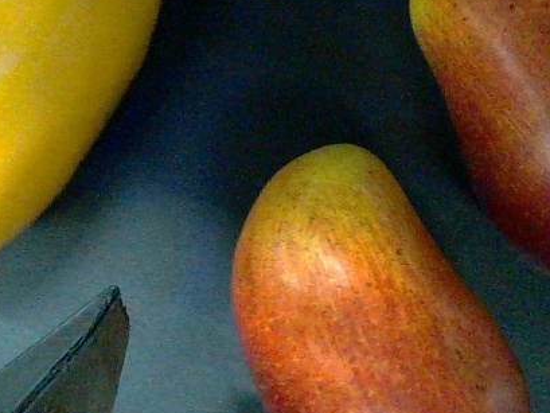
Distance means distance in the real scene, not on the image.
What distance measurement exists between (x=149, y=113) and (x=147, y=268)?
4.9 centimetres

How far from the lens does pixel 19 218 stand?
0.415ft

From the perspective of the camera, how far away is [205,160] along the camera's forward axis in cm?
17.2

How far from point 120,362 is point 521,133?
0.340 feet

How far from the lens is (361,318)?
0.385 ft

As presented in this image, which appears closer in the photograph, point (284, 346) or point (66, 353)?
point (66, 353)

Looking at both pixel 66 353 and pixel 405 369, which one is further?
pixel 405 369

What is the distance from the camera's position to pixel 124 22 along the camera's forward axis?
0.13 meters

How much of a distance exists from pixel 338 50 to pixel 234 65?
0.114 ft

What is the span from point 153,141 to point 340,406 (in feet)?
0.32

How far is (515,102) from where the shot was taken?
12.8 centimetres

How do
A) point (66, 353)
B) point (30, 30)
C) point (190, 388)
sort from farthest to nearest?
point (190, 388) > point (30, 30) > point (66, 353)

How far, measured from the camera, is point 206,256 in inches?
6.73

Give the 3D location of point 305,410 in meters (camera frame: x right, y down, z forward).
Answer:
(0.007, 0.045, 0.121)

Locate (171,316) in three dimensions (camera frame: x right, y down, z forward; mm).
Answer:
(-32, 34, 169)

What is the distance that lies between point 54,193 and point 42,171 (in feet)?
0.04

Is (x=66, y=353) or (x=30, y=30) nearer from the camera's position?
(x=66, y=353)

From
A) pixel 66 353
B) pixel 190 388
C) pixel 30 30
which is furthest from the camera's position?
pixel 190 388

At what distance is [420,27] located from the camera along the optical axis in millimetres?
152

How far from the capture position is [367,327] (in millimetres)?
117

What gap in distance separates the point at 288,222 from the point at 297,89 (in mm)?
65

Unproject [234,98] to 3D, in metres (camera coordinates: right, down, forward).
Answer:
(-0.013, -0.035, 0.173)

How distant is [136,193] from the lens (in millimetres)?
170
